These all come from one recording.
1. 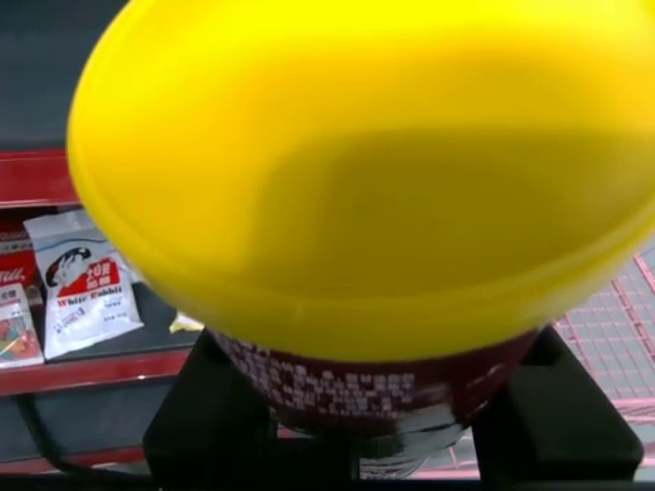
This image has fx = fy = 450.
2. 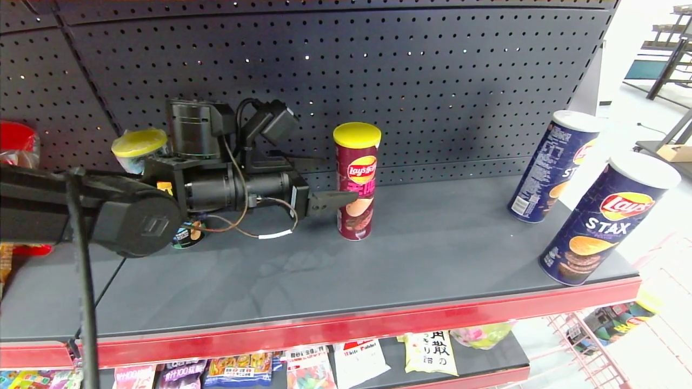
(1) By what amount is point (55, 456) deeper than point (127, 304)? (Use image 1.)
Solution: Something like 26.1 cm.
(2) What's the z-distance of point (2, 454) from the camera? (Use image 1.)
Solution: I'd estimate 91.5 cm.
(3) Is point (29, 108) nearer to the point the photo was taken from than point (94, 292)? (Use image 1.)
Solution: Yes
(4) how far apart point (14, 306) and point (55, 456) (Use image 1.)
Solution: About 45.2 cm apart.
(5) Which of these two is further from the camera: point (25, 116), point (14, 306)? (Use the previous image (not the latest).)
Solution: Point (14, 306) sits farther back.
